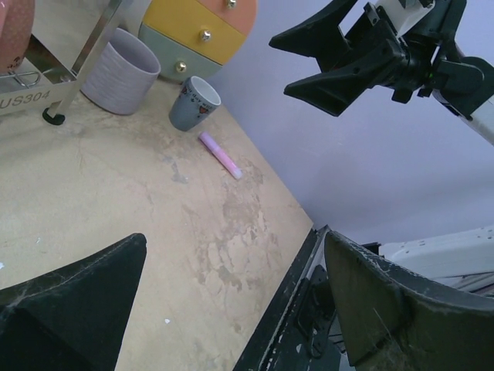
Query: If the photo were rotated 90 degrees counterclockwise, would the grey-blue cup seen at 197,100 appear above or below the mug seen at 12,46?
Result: above
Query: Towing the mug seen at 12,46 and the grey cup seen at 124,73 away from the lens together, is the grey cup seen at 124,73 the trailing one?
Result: no
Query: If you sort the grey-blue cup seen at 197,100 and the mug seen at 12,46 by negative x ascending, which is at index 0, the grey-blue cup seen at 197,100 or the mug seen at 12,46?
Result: the grey-blue cup
